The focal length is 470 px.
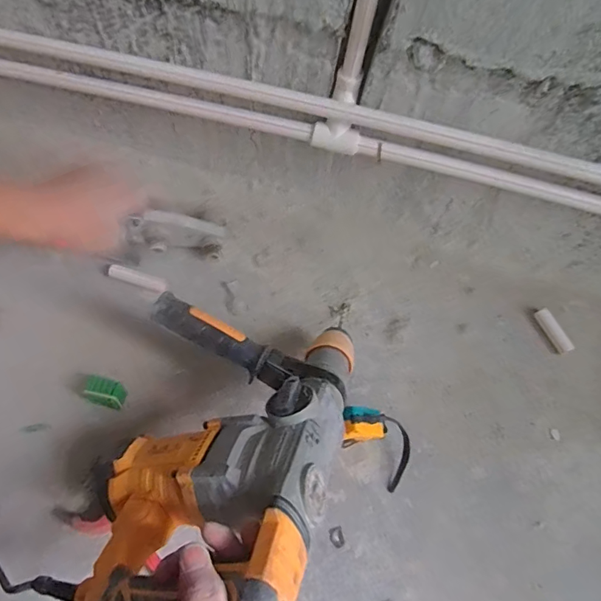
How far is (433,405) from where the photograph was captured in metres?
0.643

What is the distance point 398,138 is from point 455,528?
18.49 inches

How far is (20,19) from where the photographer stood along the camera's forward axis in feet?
1.788

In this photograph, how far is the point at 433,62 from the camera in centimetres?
48.6

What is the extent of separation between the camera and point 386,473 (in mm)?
593

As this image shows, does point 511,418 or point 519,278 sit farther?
point 519,278

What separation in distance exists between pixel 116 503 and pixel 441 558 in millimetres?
375

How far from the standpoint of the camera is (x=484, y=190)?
0.621 m

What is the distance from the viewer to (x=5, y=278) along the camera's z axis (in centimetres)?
64.7

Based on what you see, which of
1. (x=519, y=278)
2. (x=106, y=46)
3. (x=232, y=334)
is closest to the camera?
(x=232, y=334)

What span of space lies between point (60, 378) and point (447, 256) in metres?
0.577

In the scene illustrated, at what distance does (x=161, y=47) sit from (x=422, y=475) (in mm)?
604

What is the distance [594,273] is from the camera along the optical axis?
28.20 inches

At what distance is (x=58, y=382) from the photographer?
59.8cm

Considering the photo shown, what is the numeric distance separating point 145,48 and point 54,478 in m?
0.525

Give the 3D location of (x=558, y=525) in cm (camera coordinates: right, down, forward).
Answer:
(30.9, 27.2, 58.5)

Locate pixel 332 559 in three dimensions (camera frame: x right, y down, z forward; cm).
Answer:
(3.6, 30.2, 54.8)

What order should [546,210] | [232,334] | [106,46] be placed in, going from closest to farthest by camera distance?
[232,334]
[106,46]
[546,210]

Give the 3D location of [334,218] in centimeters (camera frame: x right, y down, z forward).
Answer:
(5.1, -12.5, 71.6)

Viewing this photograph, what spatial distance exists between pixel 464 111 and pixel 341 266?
0.868 feet

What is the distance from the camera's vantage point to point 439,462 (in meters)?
0.608

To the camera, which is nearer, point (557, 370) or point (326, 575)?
point (326, 575)

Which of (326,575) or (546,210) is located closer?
(326,575)
